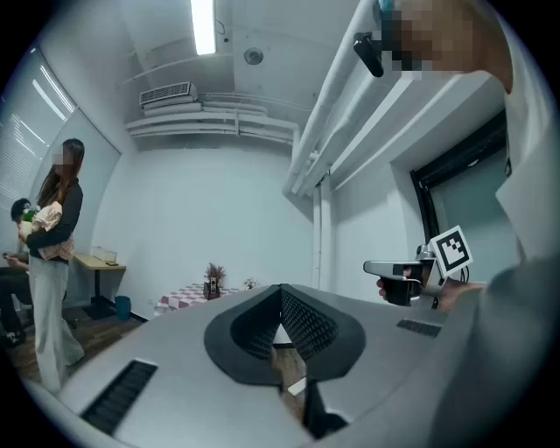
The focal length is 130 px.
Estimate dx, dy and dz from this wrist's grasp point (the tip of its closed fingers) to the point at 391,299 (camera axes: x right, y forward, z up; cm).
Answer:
(20.6, 7.6, -9.5)

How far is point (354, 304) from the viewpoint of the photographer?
0.07 metres

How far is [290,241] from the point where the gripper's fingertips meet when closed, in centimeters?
153.6

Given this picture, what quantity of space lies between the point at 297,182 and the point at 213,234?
1.24 meters

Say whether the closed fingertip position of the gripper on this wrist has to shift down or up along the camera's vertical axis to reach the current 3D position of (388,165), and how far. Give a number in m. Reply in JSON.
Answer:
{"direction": "up", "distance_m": 0.447}

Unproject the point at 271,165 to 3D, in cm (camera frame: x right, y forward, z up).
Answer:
(-11.4, 186.3, 83.6)

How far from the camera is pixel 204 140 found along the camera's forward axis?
5.890 feet

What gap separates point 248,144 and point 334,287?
7.508 ft

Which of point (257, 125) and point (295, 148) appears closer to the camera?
point (295, 148)

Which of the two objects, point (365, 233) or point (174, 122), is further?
point (174, 122)

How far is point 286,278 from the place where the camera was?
1507 mm

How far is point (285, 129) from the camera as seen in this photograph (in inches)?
63.14

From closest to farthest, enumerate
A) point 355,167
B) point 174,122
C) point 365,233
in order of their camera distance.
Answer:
point 365,233 → point 355,167 → point 174,122

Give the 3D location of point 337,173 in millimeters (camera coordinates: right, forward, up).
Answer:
(612, 1289, 515)

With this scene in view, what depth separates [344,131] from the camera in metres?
0.74

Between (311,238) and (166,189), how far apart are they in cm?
212.3

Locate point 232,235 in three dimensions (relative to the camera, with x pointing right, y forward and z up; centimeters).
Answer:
(-56.1, 152.1, -16.2)

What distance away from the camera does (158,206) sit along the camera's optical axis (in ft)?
4.68

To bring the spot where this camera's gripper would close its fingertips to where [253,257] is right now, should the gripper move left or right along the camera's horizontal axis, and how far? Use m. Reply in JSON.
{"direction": "left", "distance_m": 0.313}

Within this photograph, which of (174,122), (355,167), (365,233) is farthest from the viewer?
(174,122)

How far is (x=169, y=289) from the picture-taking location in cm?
121.8

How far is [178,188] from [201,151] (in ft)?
2.24

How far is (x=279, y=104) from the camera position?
1431 mm

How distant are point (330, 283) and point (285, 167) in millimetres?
1651

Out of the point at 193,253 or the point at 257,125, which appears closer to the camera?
the point at 193,253

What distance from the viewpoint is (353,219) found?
1.14 metres

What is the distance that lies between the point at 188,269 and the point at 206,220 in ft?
2.06
